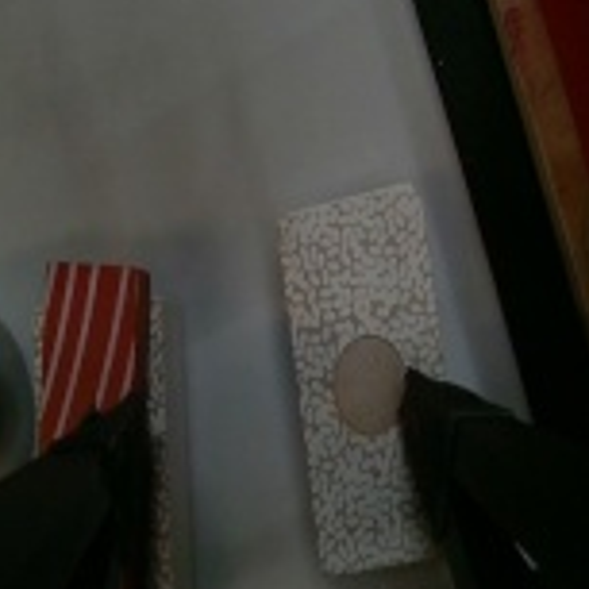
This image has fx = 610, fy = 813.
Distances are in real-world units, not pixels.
direct distance the spot at (44, 148)–the spot at (213, 5) = 65 mm
distance camera to the spot at (313, 348) = 163 mm
the spot at (232, 490) to the spot at (313, 348) straight line = 46 mm
camera-to-spot at (44, 148) distance = 195 mm
distance from the spot at (467, 444) to the spot at (171, 90) = 128 mm
the spot at (329, 159) camera distance = 189 mm
